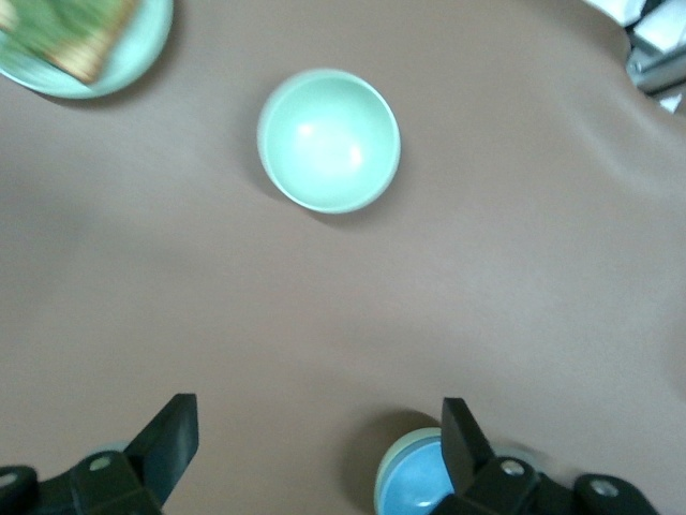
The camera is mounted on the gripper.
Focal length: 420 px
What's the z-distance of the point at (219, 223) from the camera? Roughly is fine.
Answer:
The camera is separated from the point at (219, 223) by 45 cm.
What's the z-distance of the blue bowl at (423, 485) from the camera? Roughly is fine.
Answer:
The camera is separated from the blue bowl at (423, 485) by 48 cm.
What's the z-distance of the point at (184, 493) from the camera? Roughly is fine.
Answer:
The camera is separated from the point at (184, 493) by 47 cm.
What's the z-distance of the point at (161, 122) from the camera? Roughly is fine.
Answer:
The camera is separated from the point at (161, 122) by 44 cm.
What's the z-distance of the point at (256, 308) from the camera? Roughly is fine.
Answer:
The camera is separated from the point at (256, 308) by 46 cm.
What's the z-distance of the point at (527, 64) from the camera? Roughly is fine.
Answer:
The camera is separated from the point at (527, 64) by 48 cm.
